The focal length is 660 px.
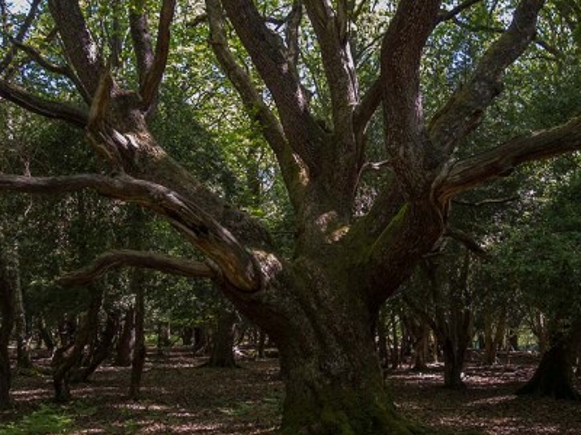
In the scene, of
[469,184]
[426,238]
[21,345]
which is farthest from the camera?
[21,345]

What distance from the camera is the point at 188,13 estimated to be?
687 inches

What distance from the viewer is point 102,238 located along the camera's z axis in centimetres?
1269

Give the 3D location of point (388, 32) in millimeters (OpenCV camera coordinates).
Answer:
(950, -1794, 6303)

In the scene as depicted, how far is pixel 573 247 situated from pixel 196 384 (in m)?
12.2

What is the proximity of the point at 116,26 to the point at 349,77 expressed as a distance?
13.9 feet

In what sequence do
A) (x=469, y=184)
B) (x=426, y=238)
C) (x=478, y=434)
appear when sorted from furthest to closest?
(x=478, y=434), (x=426, y=238), (x=469, y=184)

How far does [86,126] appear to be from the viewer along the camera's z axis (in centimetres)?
749

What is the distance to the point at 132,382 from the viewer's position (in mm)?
14441

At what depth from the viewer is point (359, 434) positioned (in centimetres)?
767

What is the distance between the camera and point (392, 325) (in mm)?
21563

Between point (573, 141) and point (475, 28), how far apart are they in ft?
22.5

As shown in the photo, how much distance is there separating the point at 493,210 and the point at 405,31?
7124 millimetres

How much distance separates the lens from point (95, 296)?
13.5 meters

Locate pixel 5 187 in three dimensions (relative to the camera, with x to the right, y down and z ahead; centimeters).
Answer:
(-279, -29, 672)

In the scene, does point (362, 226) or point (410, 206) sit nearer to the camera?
point (410, 206)

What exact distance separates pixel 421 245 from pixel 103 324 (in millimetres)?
13263

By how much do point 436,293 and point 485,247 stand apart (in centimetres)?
385

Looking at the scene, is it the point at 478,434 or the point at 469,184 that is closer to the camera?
the point at 469,184

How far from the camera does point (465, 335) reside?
53.6 feet

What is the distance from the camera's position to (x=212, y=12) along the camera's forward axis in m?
10.2

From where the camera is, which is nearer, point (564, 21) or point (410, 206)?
point (410, 206)

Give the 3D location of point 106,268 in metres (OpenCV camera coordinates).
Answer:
(-1.96, 0.55, 7.26)
